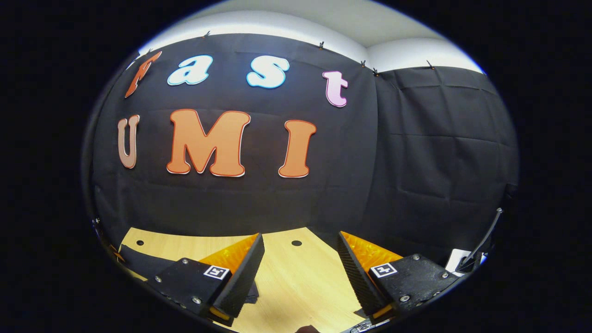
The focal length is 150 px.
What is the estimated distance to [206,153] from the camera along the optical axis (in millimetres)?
490

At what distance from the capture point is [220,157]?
52.0cm

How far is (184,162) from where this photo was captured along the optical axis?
1.507 ft

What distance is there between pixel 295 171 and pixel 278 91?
0.42 meters

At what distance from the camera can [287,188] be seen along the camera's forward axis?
2.274 feet

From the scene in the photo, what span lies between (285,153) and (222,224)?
483 mm

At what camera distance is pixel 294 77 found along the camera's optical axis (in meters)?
0.56

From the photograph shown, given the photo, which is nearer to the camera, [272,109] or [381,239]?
[272,109]

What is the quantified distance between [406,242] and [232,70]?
1.42 meters

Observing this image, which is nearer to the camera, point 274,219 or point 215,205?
point 215,205

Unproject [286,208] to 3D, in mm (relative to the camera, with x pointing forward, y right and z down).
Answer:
(727, -56, 214)

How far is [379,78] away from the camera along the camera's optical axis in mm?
766

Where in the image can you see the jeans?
(138, 263)

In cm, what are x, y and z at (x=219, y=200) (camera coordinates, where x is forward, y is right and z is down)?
(56.4, -33.2, 14.1)

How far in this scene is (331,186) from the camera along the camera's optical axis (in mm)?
808

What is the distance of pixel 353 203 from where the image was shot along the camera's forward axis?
0.91m

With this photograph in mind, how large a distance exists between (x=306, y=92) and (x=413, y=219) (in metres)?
1.01

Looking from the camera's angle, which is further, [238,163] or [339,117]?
[339,117]
